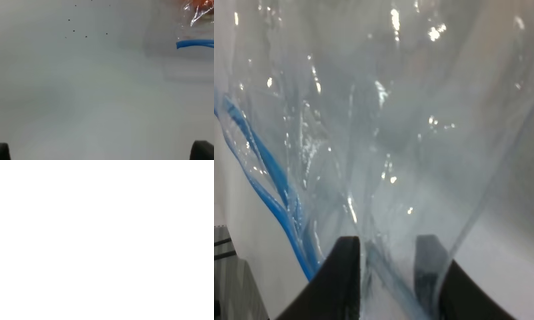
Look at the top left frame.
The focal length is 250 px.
**Question:** the depth at pixel column 212, row 97? Answer in inches. Round it. Tell me briefly.
**Answer:** That's 16 inches.

**Question:** Which one is closer up, pixel column 205, row 147 or pixel column 195, row 112? Tell me briefly.
**Answer:** It's pixel column 205, row 147.

**Question:** Please tell me the depth of pixel column 140, row 66 as seen from the camera. Answer in inches. Round it. Tell me briefly.
**Answer:** Pixel column 140, row 66 sits about 16 inches away.

**Question:** What's the distance between pixel column 154, row 14 and pixel column 140, row 66? Answer in inches. Round it. Tell me briefly.
**Answer:** Around 4 inches, point to point.

**Question:** If I'm looking through this camera, how far away is pixel column 154, row 14? Answer in inches. Round it. Tell me briefly.
**Answer:** I'd say 17 inches.

**Question:** What's the distance to pixel column 60, row 4 from the camera position? Answer in inches. Round it. Tell me briefly.
**Answer:** It's about 17 inches away.

